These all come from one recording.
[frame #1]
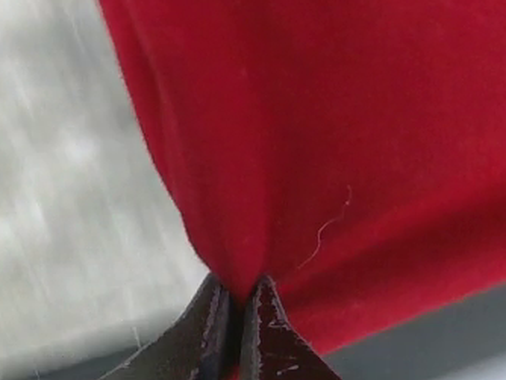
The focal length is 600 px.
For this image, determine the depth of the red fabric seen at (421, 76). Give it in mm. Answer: 169 mm.
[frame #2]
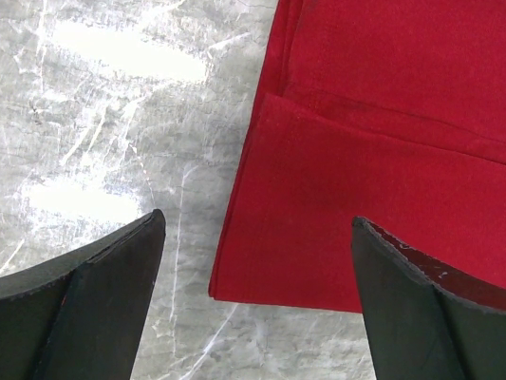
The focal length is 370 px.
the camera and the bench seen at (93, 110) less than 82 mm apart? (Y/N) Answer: N.
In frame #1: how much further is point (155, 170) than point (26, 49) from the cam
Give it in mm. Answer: 34 mm.
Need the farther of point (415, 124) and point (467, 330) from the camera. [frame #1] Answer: Point (467, 330).
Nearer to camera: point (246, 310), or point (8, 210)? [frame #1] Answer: Point (246, 310).
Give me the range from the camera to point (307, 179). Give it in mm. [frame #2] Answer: 232 mm.
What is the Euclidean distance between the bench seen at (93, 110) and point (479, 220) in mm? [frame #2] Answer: 263 mm.
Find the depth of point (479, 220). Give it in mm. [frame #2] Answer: 258 mm.
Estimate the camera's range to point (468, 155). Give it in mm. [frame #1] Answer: 180 mm.
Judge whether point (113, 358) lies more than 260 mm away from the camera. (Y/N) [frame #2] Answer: N.
